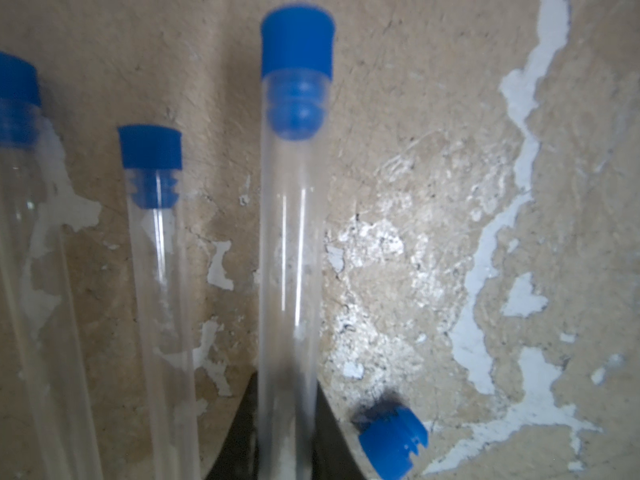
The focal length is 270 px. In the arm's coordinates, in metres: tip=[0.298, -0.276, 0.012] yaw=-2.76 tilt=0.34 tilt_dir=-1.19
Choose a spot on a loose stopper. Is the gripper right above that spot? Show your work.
Loose stopper: at (392, 440)
Spot straight below the gripper: (283, 389)
Gap right in the picture: about 0.037 m
Gap up in the picture: about -0.014 m
Picture right, in the arm's axes = (cos(yaw), sin(yaw)) = (cos(-2.76), sin(-2.76)) = (-0.928, -0.372)
Picture up, in the arm's axes = (-sin(yaw), cos(yaw)) = (0.372, -0.928)
Move = gap right * picture right + gap up * picture up = 0.037 * (-0.928, -0.372) + (-0.014) * (0.372, -0.928) = (-0.040, -0.001) m
Target = tip + move = (0.298, -0.276) + (-0.040, -0.001) = (0.258, -0.277) m
Length of the move = sqrt((-0.040)^2 + (-0.001)^2) = 0.040 m
Lined up (within 0.02 m)? 0.040 >= 0.02, so no
